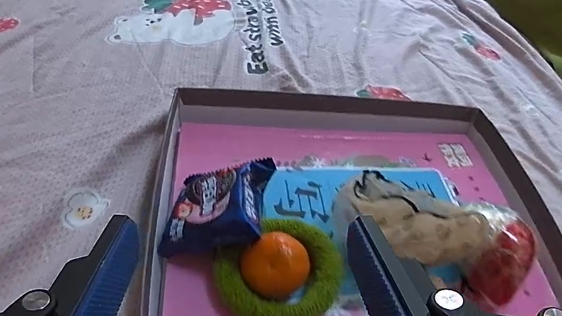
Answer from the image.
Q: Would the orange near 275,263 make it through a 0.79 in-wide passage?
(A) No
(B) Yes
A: (A) No
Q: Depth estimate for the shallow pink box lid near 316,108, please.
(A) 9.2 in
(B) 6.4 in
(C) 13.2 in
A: (C) 13.2 in
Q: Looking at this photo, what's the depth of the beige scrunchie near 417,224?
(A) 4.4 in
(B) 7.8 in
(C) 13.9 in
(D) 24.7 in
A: (B) 7.8 in
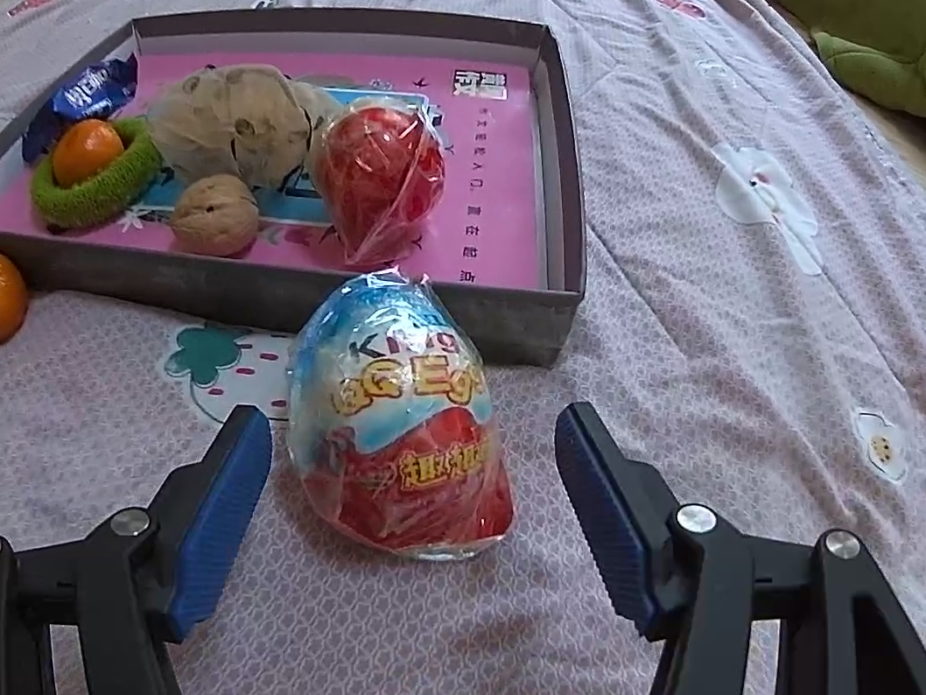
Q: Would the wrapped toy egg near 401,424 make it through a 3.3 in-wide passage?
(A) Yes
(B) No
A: (A) Yes
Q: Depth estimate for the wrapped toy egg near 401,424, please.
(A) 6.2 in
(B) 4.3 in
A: (B) 4.3 in
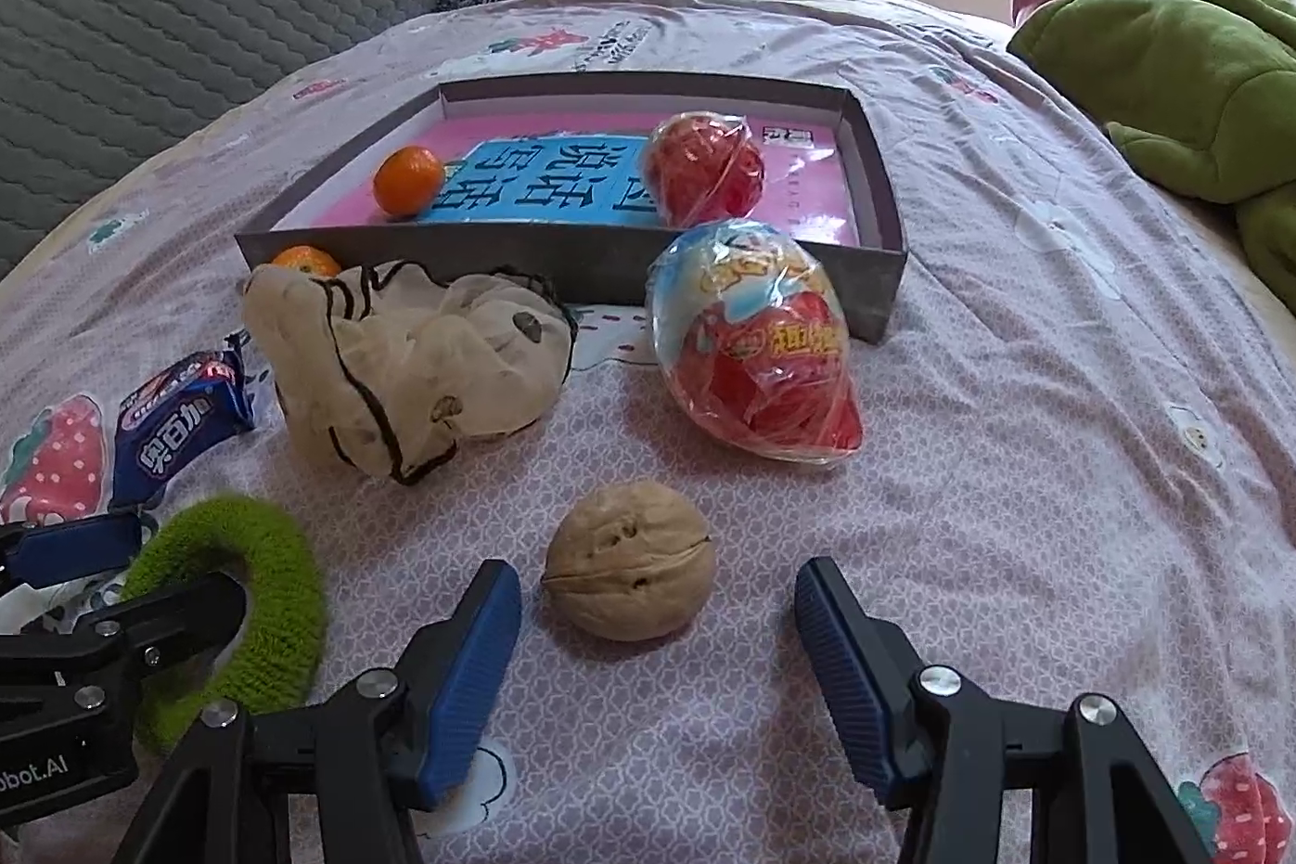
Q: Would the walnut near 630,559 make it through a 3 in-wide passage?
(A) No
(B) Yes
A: (B) Yes
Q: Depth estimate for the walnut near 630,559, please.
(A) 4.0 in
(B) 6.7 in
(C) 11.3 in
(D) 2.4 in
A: (A) 4.0 in
